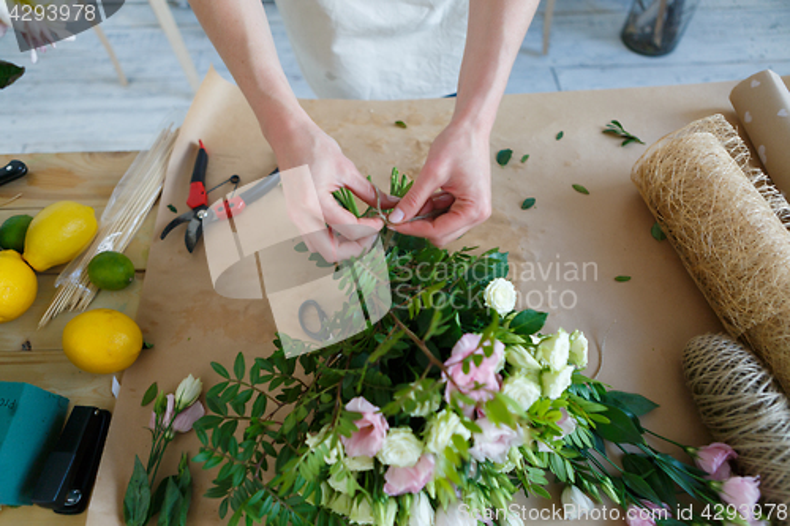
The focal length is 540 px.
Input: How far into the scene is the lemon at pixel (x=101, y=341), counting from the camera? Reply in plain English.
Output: The lemon at pixel (x=101, y=341) has a depth from the camera of 567 mm.
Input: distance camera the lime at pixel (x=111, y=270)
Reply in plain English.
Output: The image puts the lime at pixel (x=111, y=270) at a depth of 640 mm.
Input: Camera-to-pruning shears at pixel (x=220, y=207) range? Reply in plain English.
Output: From the viewpoint of this photo, the pruning shears at pixel (x=220, y=207) are 703 mm away.
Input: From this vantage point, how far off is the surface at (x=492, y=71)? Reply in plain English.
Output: The surface at (x=492, y=71) lies at roughly 572 mm from the camera.
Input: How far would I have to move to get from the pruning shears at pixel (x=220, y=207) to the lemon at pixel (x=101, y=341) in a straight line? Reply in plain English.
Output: Between the pruning shears at pixel (x=220, y=207) and the lemon at pixel (x=101, y=341), the distance is 223 mm.
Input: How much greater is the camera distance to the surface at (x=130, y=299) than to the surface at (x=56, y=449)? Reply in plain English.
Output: The difference in camera distance, the surface at (x=130, y=299) minus the surface at (x=56, y=449), is 119 mm.
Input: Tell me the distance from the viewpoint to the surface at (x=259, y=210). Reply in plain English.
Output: The surface at (x=259, y=210) has a depth from the camera of 724 mm.
